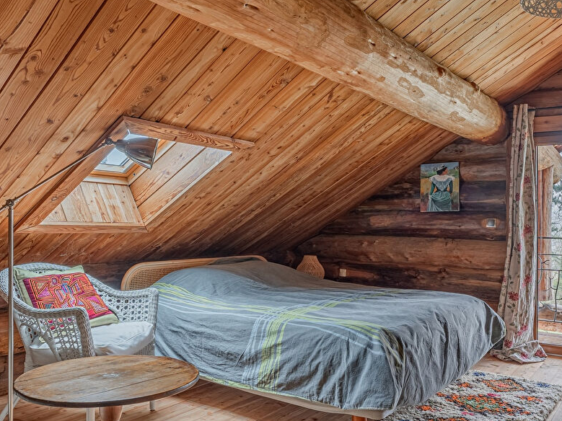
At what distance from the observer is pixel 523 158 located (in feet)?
13.8

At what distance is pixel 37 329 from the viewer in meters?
2.81

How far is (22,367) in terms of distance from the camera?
3570mm

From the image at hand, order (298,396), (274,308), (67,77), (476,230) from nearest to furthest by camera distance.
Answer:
1. (67,77)
2. (298,396)
3. (274,308)
4. (476,230)

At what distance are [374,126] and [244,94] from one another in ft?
4.17

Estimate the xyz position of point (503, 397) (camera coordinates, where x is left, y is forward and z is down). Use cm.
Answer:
(-144, 314, 121)

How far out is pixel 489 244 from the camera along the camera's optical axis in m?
4.51

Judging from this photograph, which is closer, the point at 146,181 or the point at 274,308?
the point at 274,308

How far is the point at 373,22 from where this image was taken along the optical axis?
2.64 metres

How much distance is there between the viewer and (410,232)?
5044mm

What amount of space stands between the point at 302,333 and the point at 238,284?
114cm

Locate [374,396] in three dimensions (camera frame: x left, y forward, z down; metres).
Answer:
(-0.47, 2.48, 0.92)

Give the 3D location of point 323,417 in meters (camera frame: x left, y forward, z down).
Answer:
(-0.26, 2.99, 1.22)

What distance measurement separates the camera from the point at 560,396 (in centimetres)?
316

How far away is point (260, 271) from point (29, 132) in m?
2.28

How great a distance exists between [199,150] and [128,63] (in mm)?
1209

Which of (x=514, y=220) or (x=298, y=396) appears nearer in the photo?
(x=298, y=396)

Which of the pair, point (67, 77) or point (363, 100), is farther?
point (363, 100)

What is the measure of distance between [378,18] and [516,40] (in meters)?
1.23

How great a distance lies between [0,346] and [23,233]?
777 millimetres

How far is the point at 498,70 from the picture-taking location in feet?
12.1

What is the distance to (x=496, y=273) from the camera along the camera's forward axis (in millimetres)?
4464

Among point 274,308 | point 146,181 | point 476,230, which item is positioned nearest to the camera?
point 274,308
